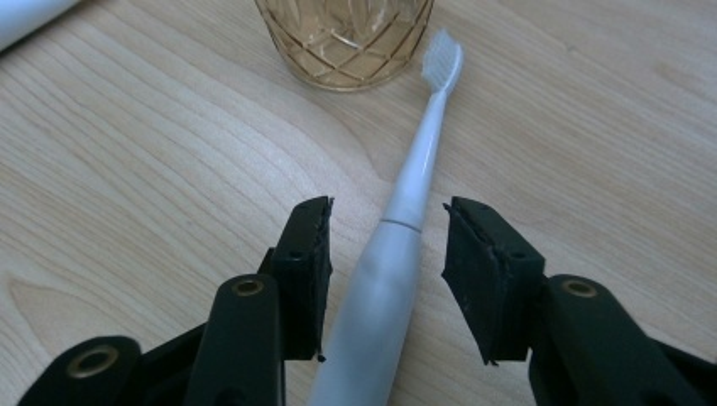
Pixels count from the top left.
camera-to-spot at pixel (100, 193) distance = 15.9 centimeters
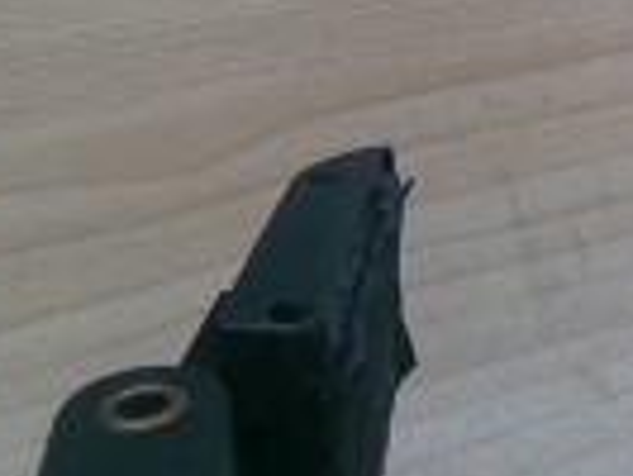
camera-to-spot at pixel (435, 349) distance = 16.0 centimeters
